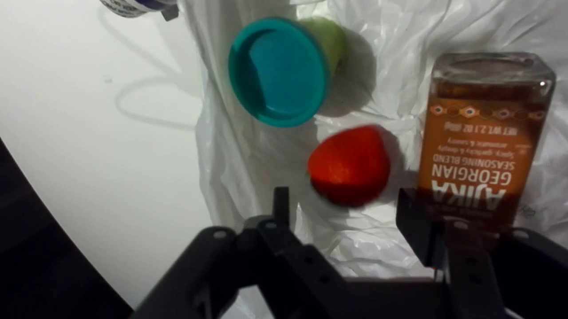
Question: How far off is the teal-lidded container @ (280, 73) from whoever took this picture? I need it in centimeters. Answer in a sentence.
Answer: The distance from the camera to the teal-lidded container @ (280, 73) is 15.5 centimeters.

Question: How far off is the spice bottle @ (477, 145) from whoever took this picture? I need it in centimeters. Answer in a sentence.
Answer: The distance from the camera to the spice bottle @ (477, 145) is 13.2 centimeters.

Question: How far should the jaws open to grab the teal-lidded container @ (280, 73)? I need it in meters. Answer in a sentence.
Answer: In reality, the teal-lidded container @ (280, 73) is 0.050 meters wide.

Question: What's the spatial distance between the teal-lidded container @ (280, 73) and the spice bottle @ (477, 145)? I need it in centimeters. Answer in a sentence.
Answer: As the crow flies, the teal-lidded container @ (280, 73) to the spice bottle @ (477, 145) is 9.1 centimeters.

